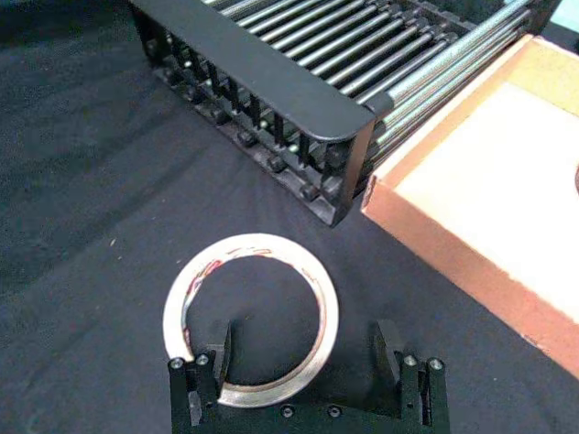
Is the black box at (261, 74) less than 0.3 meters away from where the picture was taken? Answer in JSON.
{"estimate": true}
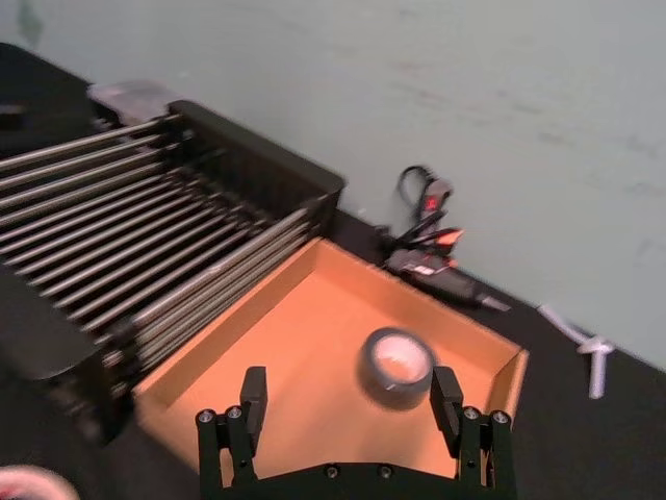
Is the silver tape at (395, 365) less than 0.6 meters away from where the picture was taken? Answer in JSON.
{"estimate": true}
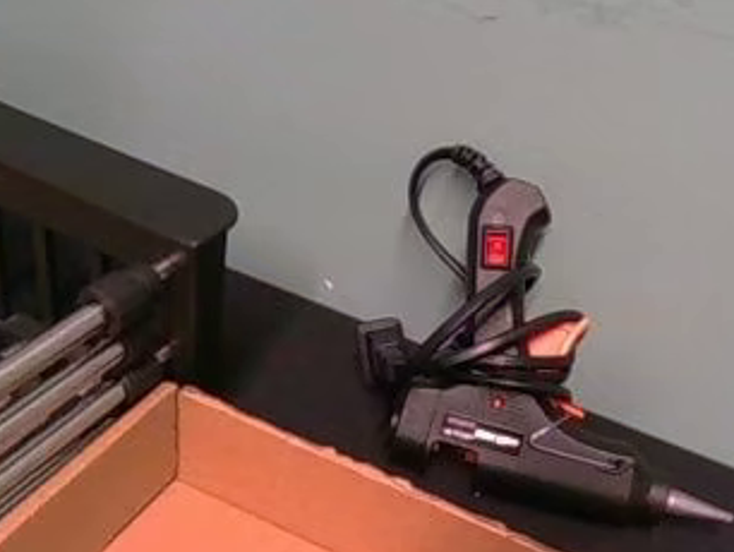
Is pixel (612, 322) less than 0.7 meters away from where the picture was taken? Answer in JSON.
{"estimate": true}
